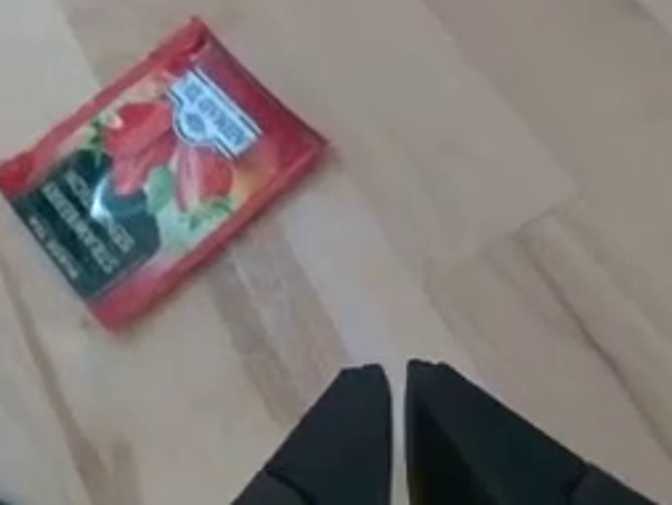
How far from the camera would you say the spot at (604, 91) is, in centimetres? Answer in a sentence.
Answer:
The camera is 22.6cm from the spot at (604, 91).
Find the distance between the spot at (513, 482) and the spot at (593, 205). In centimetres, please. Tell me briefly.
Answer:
roughly 15.1cm
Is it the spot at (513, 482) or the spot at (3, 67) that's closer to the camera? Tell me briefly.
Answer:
The spot at (513, 482), it seems.
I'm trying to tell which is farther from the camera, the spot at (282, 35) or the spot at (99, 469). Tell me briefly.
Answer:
The spot at (282, 35), I'd say.
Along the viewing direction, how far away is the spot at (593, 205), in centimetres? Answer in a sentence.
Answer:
The depth is 21.3cm.
